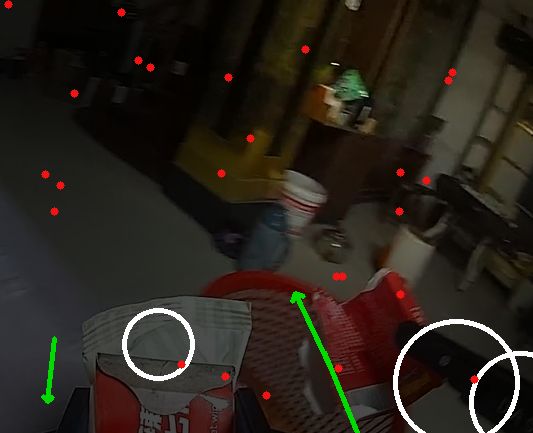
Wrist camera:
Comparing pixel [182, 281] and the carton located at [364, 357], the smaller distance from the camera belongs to the carton located at [364, 357].
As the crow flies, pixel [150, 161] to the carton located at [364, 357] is 2.4 m.
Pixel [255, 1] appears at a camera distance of 1.8 m.
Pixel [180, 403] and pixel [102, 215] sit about 2.0 m from each other.
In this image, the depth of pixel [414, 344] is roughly 0.2 m.
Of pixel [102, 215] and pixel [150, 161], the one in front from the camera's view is pixel [102, 215].
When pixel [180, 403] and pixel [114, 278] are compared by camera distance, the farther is pixel [114, 278].
